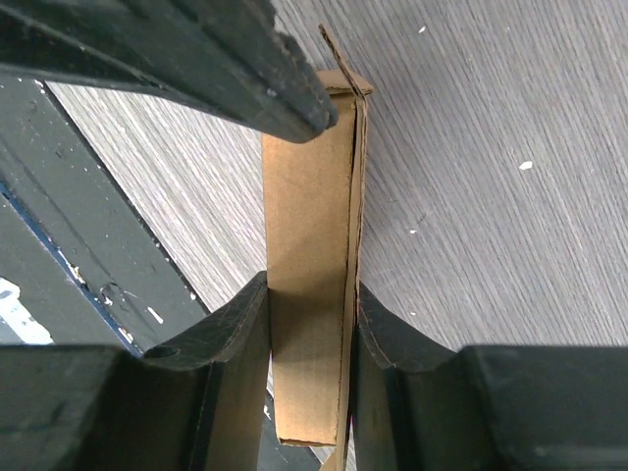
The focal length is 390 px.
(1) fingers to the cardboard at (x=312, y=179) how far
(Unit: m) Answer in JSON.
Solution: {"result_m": 0.05}
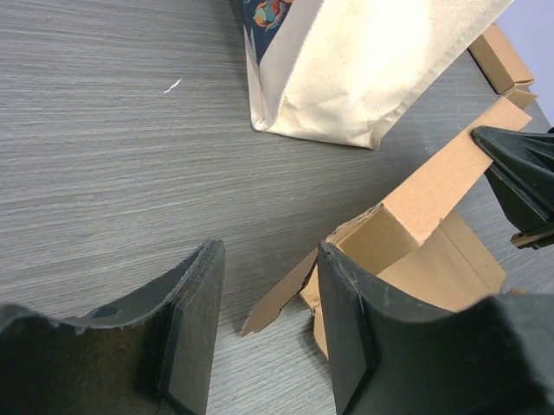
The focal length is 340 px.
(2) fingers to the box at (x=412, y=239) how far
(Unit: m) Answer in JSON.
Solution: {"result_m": 0.07}
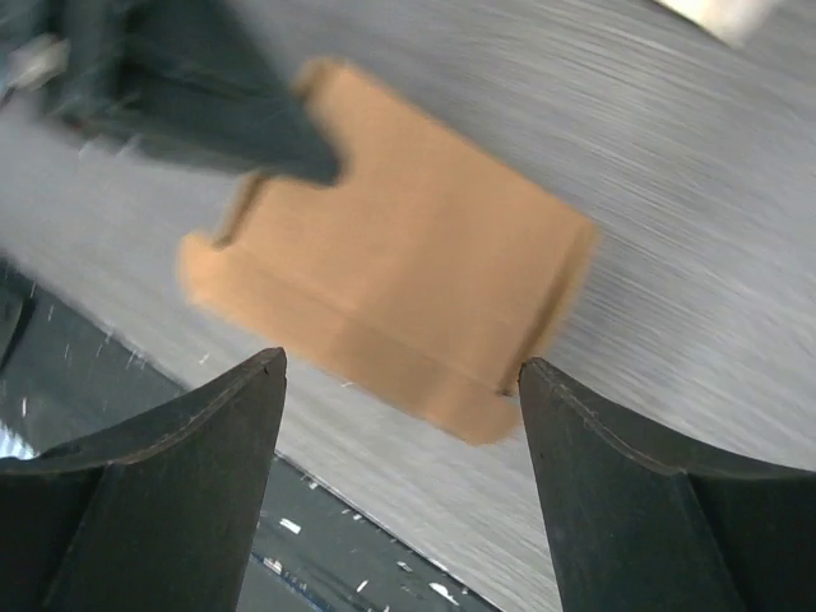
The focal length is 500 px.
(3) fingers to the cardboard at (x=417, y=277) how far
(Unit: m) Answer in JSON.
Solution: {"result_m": 0.06}
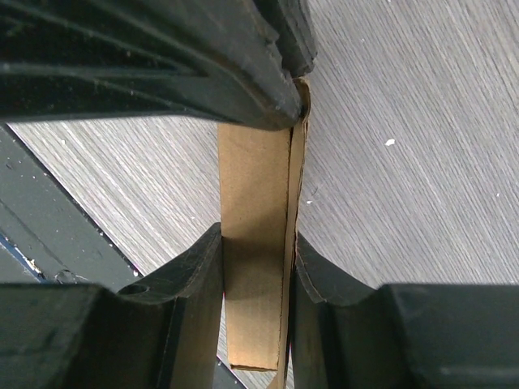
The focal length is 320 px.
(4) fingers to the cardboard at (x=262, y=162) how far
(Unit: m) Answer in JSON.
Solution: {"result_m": 0.05}
